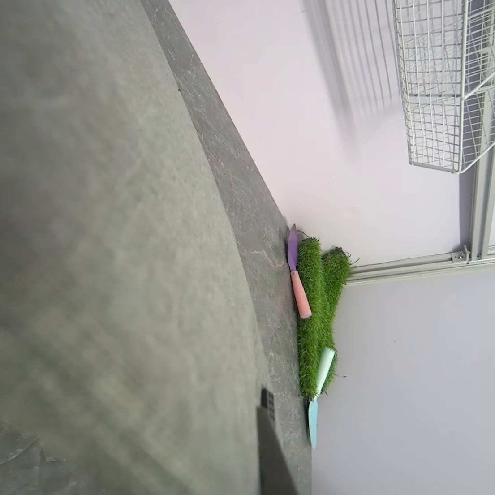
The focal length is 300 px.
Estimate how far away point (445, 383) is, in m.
0.662
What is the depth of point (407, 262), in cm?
80.6
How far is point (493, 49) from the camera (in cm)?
39.9
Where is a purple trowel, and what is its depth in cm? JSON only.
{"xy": [303, 306], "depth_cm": 66.6}
